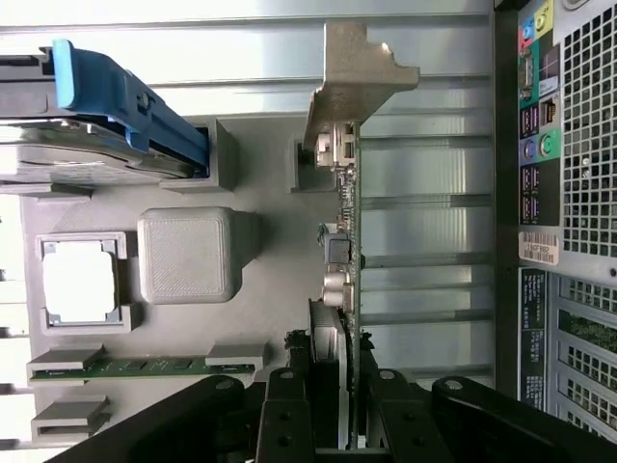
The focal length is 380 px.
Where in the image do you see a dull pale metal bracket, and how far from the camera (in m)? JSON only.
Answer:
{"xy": [359, 82], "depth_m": 0.094}

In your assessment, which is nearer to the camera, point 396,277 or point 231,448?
point 231,448

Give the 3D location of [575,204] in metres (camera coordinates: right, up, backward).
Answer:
(0.136, 0.016, -0.191)

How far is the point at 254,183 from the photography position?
250 mm

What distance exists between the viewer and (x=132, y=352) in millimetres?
255

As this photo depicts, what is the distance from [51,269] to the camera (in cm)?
23.5

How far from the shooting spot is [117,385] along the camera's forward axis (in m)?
0.255

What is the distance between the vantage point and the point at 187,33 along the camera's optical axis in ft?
0.813

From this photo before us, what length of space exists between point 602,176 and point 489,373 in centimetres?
15.1

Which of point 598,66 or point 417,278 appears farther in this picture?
point 417,278

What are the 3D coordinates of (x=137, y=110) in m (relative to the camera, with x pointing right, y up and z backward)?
(-0.054, 0.040, -0.120)

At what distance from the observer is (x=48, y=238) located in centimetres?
23.6

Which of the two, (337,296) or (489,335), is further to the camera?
(489,335)

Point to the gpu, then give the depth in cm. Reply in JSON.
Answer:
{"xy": [351, 241], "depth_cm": 13.7}

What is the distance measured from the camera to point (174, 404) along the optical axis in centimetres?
9.1

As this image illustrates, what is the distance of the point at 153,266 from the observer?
0.111 meters

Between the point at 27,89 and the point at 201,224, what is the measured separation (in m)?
0.056

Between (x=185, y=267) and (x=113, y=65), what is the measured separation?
59 mm

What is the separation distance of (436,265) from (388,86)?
184 millimetres
